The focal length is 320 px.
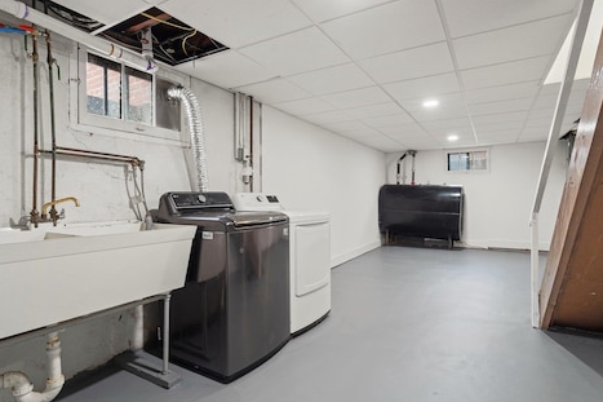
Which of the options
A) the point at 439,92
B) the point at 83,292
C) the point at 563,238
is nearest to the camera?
the point at 83,292

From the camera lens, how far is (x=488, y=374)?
7.03 feet

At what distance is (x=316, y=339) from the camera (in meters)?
2.59

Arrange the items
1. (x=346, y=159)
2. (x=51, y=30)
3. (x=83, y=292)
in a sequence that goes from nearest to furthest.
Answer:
(x=83, y=292) < (x=51, y=30) < (x=346, y=159)

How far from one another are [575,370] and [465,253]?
433cm

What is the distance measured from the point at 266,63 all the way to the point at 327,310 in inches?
87.9

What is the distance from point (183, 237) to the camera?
187 centimetres

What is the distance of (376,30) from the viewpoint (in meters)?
2.05

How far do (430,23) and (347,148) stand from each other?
12.7ft

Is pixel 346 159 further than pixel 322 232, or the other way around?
pixel 346 159

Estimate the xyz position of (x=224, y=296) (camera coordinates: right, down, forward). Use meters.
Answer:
(-0.49, 0.59, 1.98)

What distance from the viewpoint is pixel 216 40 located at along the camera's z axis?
83.8 inches

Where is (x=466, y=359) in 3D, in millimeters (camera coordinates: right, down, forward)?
(1119, 1089, 2313)

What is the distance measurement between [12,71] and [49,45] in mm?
255

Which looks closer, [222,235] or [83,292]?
[83,292]

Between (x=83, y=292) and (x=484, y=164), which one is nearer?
(x=83, y=292)

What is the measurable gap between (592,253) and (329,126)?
335cm

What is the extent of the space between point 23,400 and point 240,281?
1185 mm

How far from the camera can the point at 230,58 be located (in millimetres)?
2397

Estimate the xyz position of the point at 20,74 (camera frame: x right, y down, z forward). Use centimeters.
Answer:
(-158, -71, 169)

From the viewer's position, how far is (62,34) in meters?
1.71

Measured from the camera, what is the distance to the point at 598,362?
235 centimetres

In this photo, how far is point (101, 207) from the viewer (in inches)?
82.1
